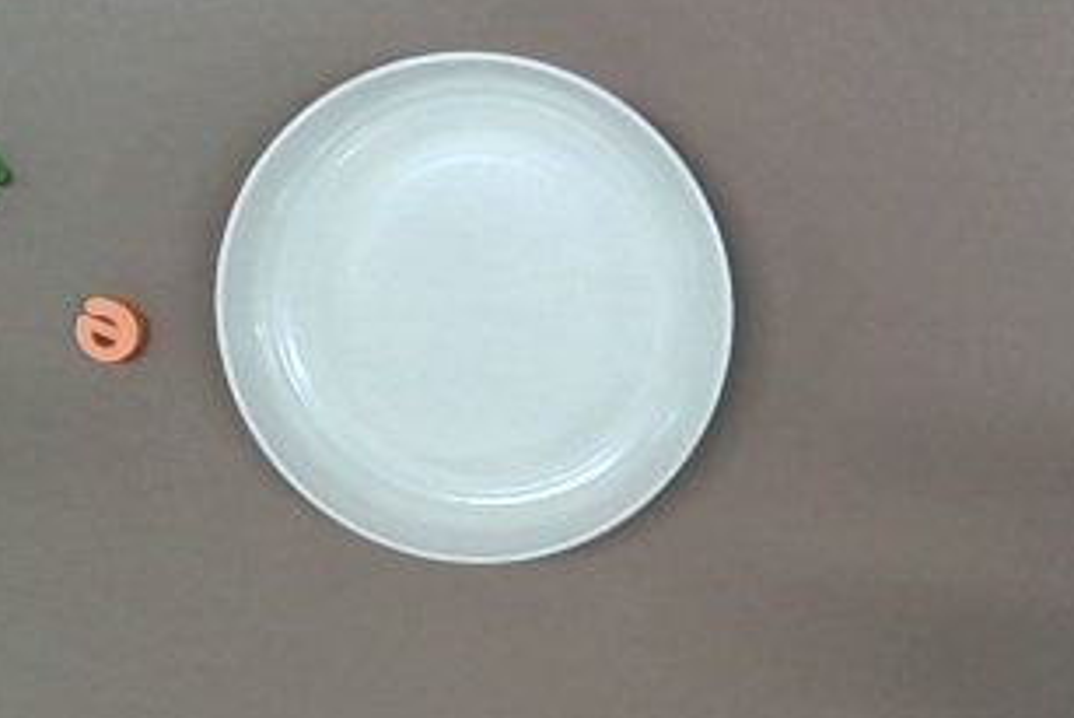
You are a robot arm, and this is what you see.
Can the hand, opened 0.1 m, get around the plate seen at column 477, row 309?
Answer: Nope
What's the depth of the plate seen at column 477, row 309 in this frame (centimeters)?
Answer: 53.7
